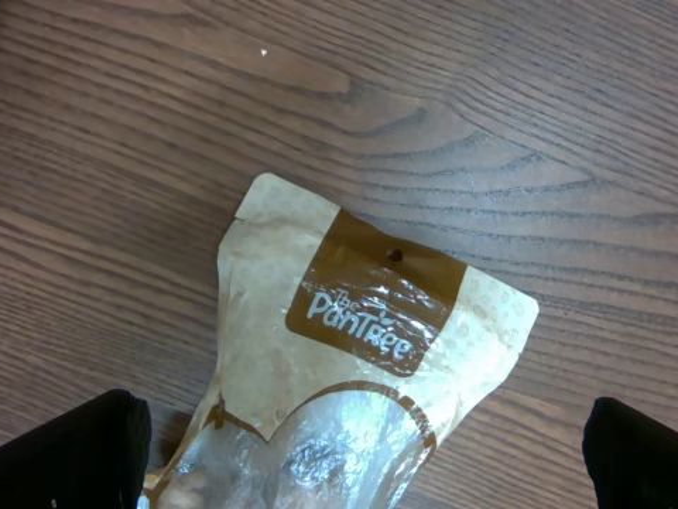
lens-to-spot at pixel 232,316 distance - 21.1cm
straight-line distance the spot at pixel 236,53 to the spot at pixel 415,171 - 10.5cm
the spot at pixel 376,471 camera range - 22.3cm
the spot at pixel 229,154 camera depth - 23.2cm
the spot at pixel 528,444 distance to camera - 24.5cm
